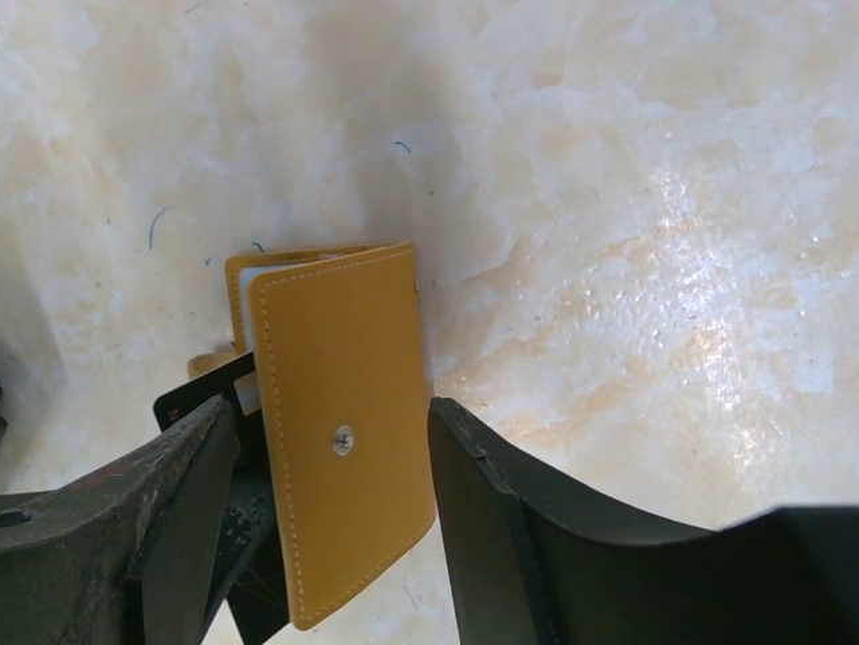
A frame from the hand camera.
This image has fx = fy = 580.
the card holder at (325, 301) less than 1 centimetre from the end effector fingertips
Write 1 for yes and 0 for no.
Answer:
0
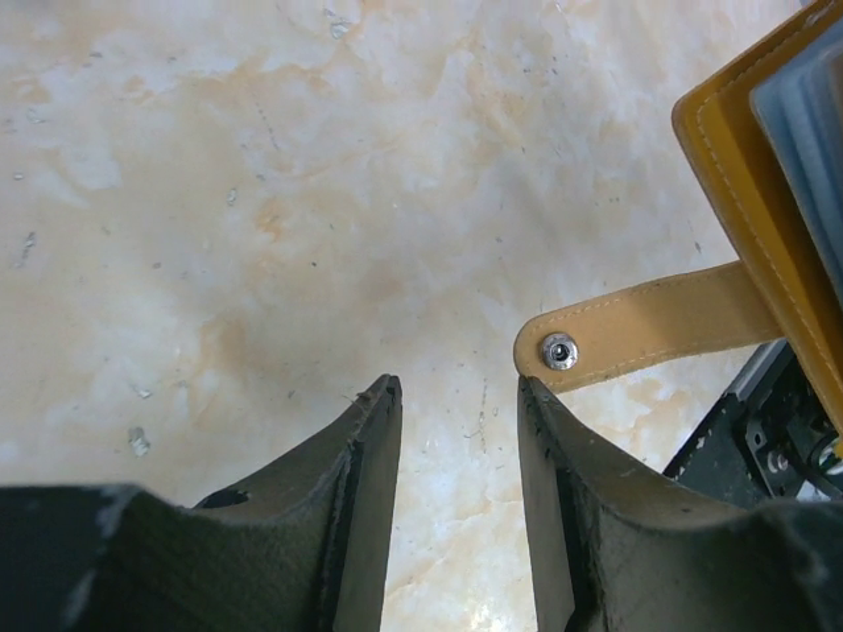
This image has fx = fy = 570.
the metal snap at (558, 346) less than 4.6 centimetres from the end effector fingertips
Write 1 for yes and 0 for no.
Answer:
1
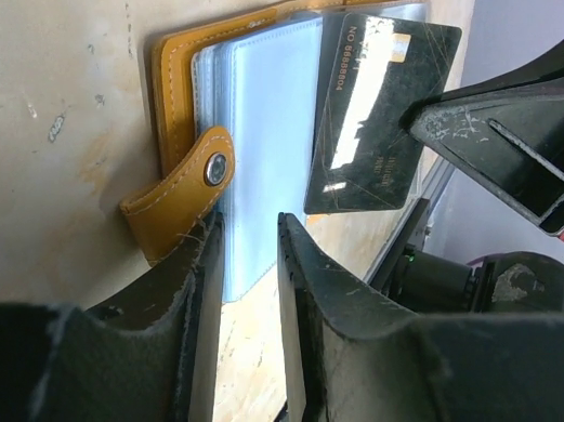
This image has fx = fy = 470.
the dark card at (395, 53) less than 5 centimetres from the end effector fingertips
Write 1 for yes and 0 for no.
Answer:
0
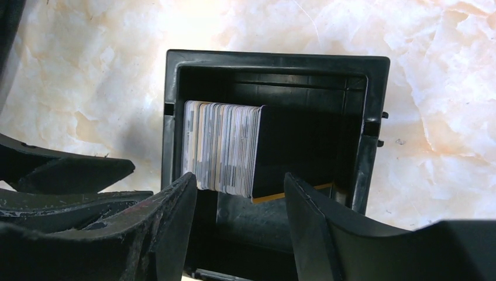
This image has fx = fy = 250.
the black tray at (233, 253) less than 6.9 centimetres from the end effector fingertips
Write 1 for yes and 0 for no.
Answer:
0
